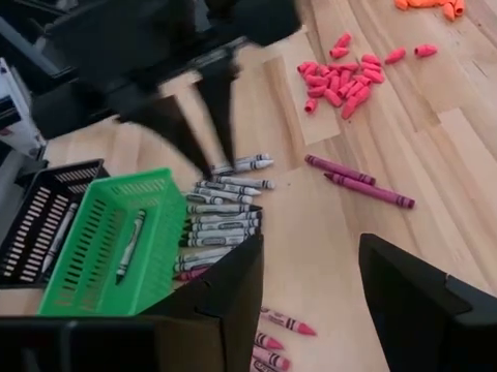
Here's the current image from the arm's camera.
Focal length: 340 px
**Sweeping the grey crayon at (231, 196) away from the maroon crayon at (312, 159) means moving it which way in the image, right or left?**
left

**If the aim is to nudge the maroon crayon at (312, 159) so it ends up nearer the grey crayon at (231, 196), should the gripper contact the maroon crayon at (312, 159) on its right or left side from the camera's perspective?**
right

